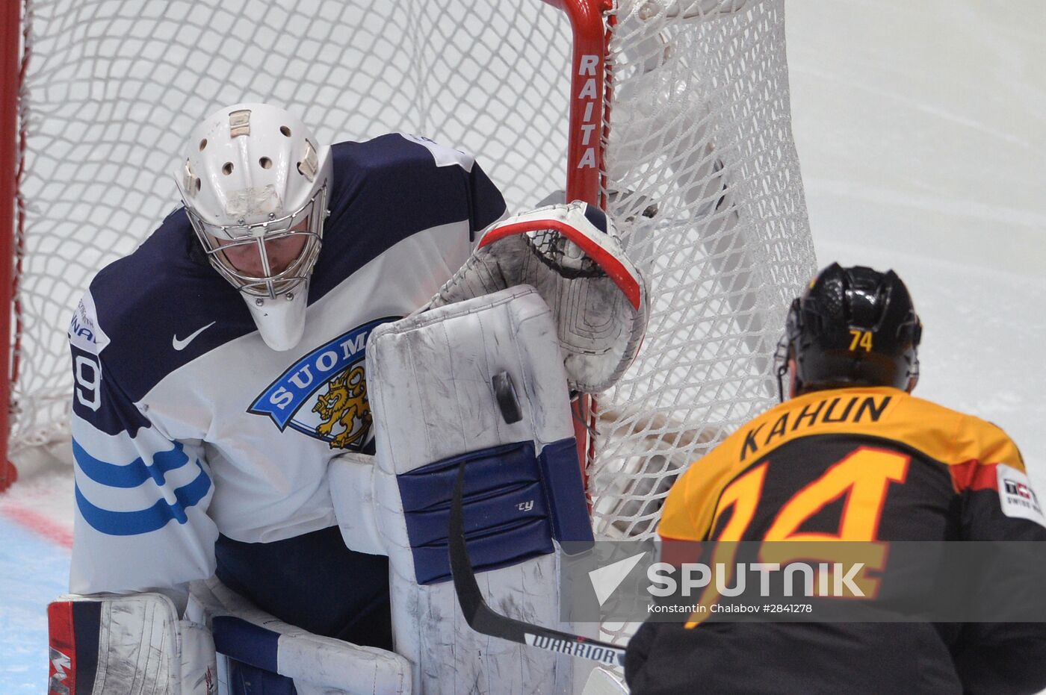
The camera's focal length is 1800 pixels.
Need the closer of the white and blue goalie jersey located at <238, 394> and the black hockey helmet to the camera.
The nearer one is the black hockey helmet.
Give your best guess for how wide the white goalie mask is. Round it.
I'd put it at 20 cm.
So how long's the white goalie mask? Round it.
close to 36 cm
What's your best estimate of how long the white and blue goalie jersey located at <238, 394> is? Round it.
89 cm, roughly.
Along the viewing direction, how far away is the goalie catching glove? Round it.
Around 276 cm.
